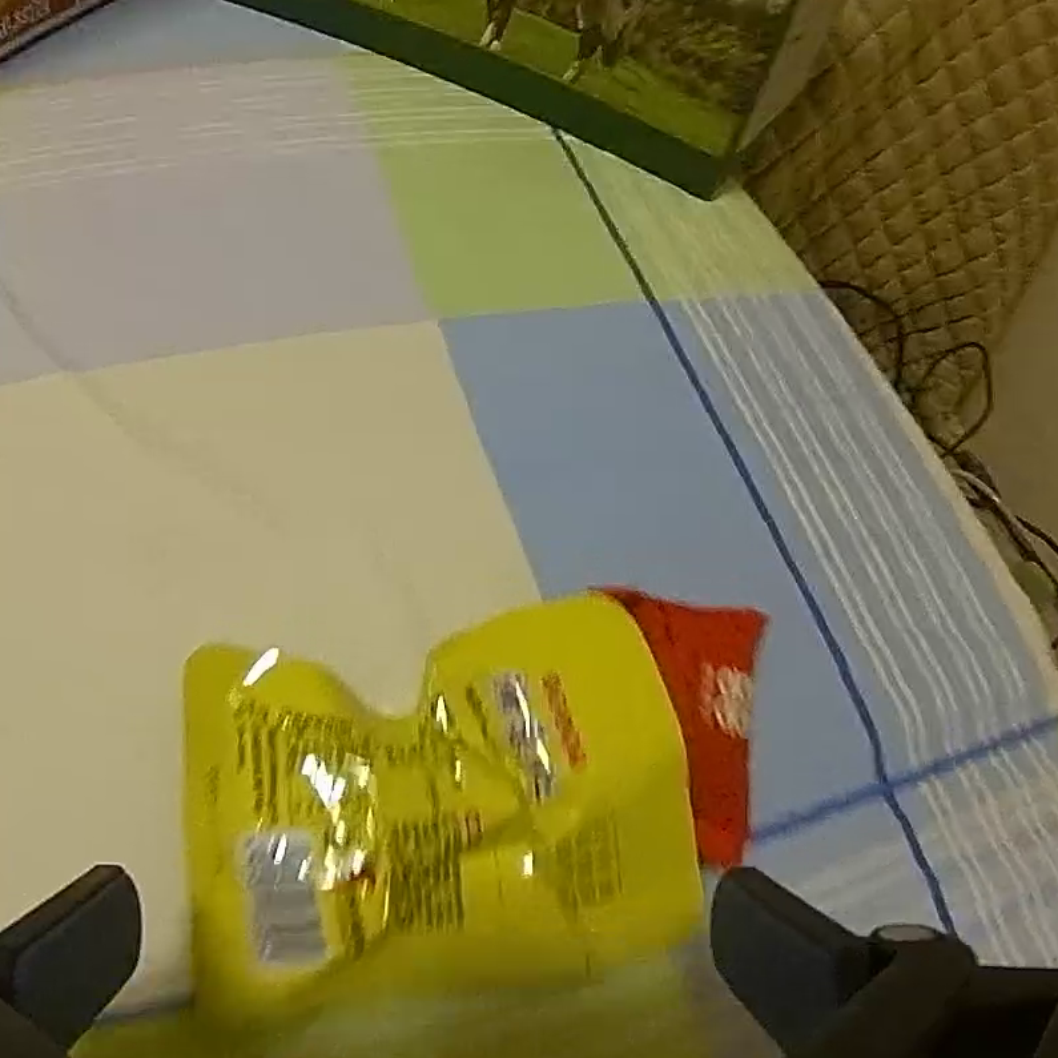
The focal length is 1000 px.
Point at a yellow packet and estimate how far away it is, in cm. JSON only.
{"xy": [503, 831], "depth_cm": 19.9}
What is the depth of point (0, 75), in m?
0.333
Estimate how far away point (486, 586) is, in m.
0.245
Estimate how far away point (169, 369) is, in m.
0.265
